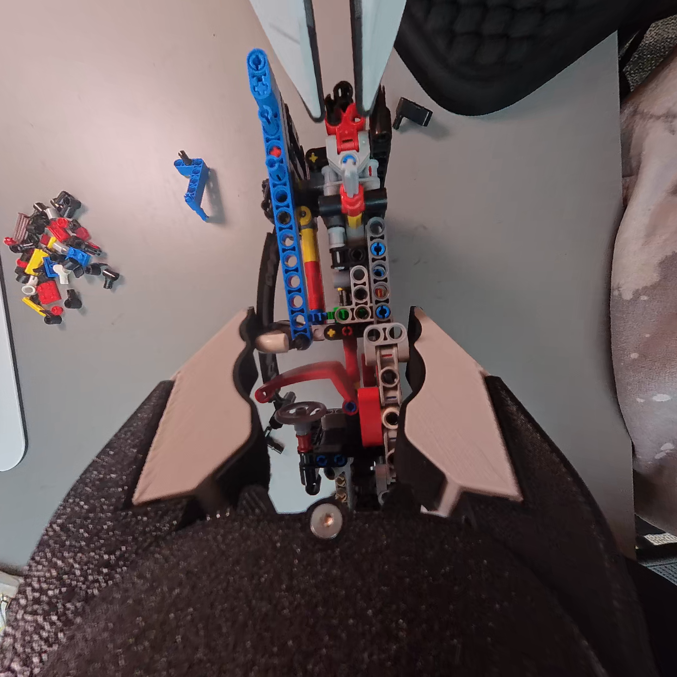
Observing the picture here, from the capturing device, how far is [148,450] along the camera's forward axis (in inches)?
2.67

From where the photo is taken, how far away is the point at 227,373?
9.1cm

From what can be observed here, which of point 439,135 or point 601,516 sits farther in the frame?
point 439,135

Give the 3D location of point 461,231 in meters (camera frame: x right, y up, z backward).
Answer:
(0.087, 0.075, -0.199)

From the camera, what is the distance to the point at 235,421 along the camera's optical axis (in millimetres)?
75

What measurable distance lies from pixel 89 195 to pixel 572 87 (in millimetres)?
358

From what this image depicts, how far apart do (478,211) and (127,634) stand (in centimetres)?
24.0

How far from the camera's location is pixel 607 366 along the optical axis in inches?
7.71

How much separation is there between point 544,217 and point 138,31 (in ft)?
1.067

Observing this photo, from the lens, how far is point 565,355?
19.8 cm

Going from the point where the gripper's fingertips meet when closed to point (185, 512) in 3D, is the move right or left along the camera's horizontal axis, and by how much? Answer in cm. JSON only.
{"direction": "left", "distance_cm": 3.0}

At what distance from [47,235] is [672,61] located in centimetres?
46.9

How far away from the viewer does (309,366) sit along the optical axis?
0.408 ft

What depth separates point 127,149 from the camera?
222mm

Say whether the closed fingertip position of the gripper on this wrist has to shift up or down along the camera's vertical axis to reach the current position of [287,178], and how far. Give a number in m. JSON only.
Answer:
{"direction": "up", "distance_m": 0.045}

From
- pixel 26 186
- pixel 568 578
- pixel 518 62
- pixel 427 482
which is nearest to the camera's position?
pixel 568 578

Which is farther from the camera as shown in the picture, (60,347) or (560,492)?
(60,347)

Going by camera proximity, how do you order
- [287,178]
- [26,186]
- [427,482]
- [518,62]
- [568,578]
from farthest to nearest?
1. [26,186]
2. [518,62]
3. [287,178]
4. [427,482]
5. [568,578]

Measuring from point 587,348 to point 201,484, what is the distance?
244mm

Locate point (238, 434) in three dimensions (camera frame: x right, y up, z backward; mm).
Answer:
(-25, -24, -72)

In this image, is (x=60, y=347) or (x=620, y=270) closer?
(x=620, y=270)

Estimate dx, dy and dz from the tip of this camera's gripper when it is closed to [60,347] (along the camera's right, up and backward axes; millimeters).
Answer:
(-239, -22, -92)

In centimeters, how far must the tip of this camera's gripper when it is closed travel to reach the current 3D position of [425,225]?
10.3

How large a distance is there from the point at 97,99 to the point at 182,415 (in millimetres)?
291

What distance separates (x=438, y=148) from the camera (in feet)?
0.644

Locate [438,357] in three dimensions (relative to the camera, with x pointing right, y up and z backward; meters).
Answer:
(0.035, -0.007, -0.100)

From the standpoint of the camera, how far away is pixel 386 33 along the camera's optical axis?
0.264ft
